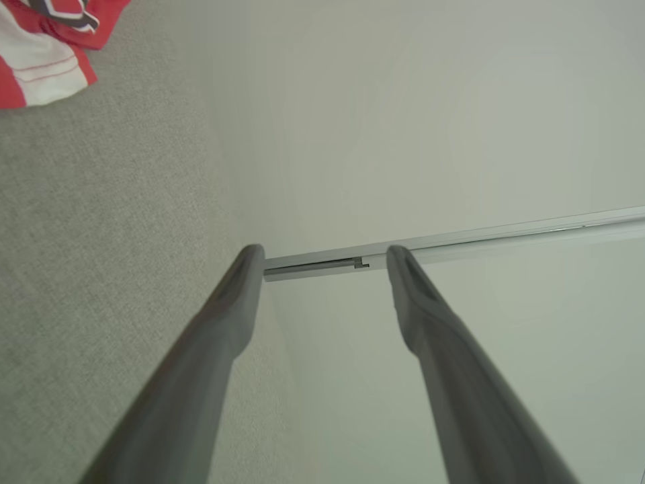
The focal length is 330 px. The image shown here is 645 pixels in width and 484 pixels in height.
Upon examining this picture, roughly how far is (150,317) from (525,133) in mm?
702

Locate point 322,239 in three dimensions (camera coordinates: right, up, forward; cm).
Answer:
(0.0, 0.6, 75.1)

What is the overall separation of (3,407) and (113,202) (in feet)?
0.376

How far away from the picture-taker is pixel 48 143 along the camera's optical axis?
0.164 metres

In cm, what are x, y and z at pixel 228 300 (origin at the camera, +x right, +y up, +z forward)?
(-2.3, -1.5, 8.4)

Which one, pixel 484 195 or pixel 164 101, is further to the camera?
pixel 484 195

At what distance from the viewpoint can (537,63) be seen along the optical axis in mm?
566

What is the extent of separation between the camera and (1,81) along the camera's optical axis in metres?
0.134

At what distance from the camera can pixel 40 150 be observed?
0.523 ft

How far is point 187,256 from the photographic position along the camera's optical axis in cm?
26.9

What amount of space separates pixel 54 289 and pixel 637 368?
1230 mm

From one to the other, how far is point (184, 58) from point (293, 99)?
31.6cm

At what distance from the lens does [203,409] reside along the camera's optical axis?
0.065 m

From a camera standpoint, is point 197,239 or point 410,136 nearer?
point 197,239

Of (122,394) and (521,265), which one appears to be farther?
(521,265)

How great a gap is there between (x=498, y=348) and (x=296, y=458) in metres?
0.618

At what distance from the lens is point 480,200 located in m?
0.682

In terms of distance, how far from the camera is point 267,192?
71.2 centimetres

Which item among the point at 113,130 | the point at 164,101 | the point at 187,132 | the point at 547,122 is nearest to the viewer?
the point at 113,130

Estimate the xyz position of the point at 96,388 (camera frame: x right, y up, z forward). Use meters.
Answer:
(-0.116, -0.076, 0.172)

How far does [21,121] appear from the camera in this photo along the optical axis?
151 millimetres

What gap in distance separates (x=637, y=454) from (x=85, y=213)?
1545 mm

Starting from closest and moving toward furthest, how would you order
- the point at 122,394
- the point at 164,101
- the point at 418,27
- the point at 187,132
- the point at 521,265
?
the point at 122,394
the point at 164,101
the point at 187,132
the point at 418,27
the point at 521,265
